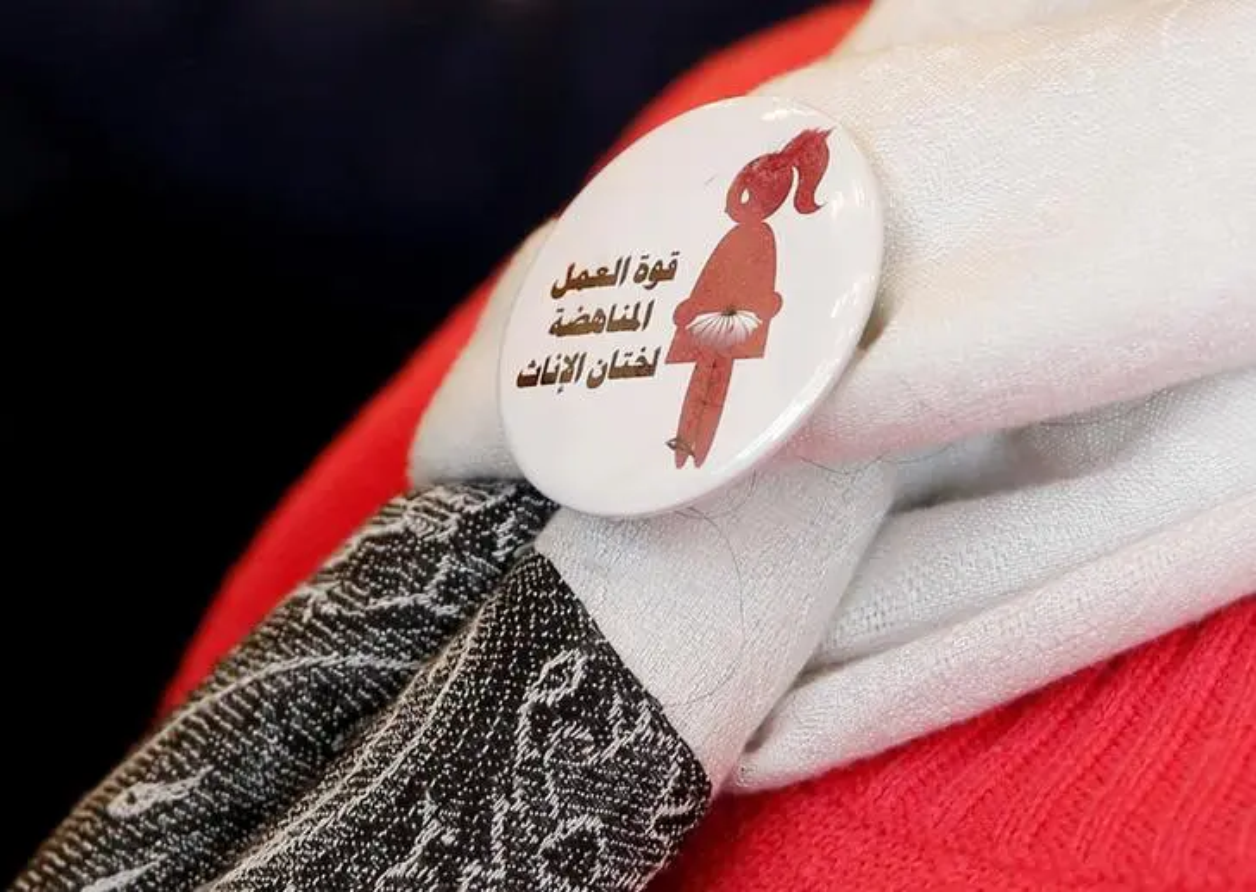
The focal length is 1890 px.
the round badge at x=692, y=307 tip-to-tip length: 2.2 inches.
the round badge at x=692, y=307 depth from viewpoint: 9.0 inches.
